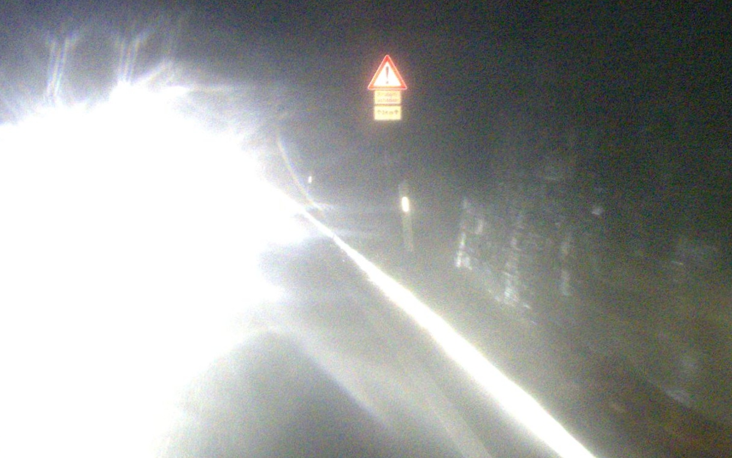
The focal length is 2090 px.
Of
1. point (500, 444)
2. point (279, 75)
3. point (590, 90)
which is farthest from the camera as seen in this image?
point (279, 75)

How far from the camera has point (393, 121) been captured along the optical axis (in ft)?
147

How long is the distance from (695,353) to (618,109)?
395 cm

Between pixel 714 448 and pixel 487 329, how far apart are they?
650 centimetres

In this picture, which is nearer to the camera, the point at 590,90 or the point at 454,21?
the point at 590,90

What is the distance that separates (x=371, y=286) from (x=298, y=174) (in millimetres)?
21722

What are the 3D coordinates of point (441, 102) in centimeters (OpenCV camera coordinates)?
(160, -268, 4463)

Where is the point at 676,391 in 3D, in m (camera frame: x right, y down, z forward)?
(1.72, 0.89, 11.75)

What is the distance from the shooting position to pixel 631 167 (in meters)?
14.2

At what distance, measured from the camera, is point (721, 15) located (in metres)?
11.6

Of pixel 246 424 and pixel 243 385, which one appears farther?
pixel 243 385

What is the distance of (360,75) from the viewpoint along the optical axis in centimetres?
4465

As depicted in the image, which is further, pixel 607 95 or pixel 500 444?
pixel 607 95

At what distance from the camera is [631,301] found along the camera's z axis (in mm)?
13485

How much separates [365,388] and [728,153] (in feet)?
10.7

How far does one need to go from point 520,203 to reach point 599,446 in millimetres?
10228

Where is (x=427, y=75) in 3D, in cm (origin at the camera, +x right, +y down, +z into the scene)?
(131, -325, 4456)

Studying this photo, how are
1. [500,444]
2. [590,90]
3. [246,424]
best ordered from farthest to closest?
[590,90], [246,424], [500,444]

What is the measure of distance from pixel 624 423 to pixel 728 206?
126 cm

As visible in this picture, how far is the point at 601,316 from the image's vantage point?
581 inches

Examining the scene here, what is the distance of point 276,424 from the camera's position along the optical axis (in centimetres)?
1174

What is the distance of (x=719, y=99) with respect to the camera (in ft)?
37.3

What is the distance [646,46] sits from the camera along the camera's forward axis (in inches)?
550
